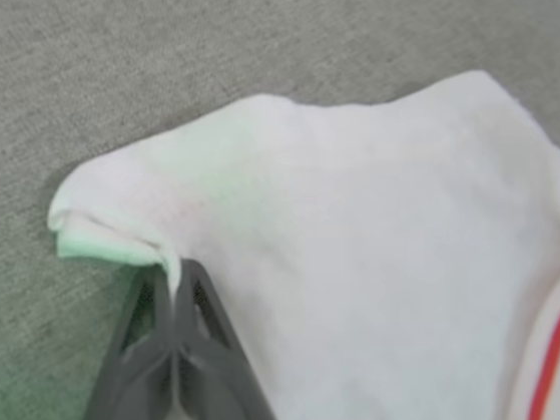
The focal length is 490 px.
farther from camera: the spot at (29, 402) than the spot at (265, 273)? Yes or no?
Answer: No.
farther from camera: the spot at (317, 40) than the spot at (76, 26)? Yes or no?
Answer: Yes.
Please report the distance between the lens and the spot at (388, 143). Round it. Reply in plain English.
Answer: In camera coordinates, the spot at (388, 143) has a depth of 16 centimetres.
Find the distance between the spot at (315, 108) and the camera. Round it. Reply in plain English.
Answer: Looking through the camera, the spot at (315, 108) is about 15 centimetres away.
I need to know if the spot at (511, 217) is closer than 35 centimetres to the camera. Yes or no?
Answer: Yes.
Give the 3D distance separating the spot at (511, 217) and the spot at (388, 143). Round it. Reply in plain English.
Answer: The Euclidean distance from the spot at (511, 217) to the spot at (388, 143) measures 4 centimetres.
